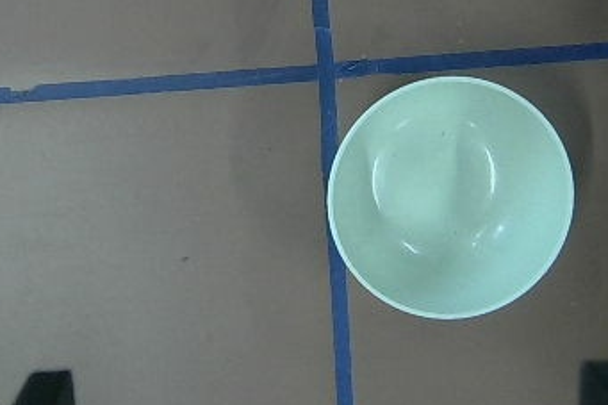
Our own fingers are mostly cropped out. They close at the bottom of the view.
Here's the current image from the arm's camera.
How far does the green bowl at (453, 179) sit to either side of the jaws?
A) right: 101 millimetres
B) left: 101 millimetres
A) right: 101 millimetres

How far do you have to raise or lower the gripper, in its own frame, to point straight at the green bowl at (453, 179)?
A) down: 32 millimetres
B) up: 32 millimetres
A) down: 32 millimetres

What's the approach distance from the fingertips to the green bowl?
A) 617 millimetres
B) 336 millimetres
B) 336 millimetres

